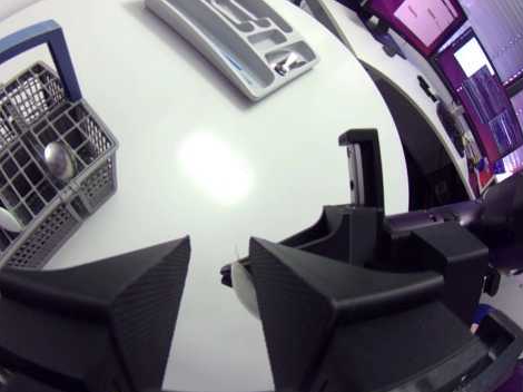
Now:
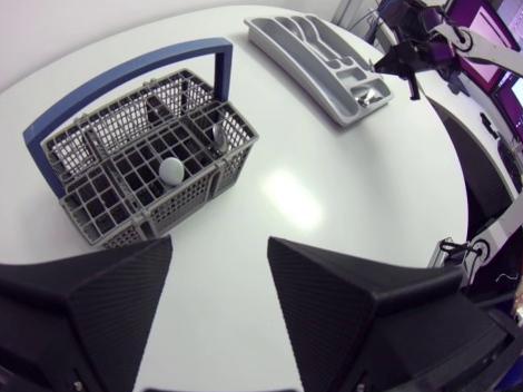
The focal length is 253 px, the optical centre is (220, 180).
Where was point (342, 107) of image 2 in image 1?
[253, 77]
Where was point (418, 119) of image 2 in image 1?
[349, 84]
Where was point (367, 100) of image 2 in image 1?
[287, 66]
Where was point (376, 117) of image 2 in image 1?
[297, 84]
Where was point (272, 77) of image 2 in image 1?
[167, 48]
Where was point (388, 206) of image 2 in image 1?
[314, 191]
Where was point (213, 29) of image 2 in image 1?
[100, 0]
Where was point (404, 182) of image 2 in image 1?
[333, 158]
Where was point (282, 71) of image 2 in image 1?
[181, 40]
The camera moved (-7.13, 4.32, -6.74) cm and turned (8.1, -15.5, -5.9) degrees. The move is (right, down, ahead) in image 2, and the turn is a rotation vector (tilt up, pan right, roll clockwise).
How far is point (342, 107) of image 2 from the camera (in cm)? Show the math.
In image 1: (253, 77)
Lens distortion: too large to triangulate
Depth ≈ 50.9 cm
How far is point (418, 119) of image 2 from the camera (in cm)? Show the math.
In image 1: (349, 84)
Lens distortion: too large to triangulate
Depth ≈ 57.2 cm
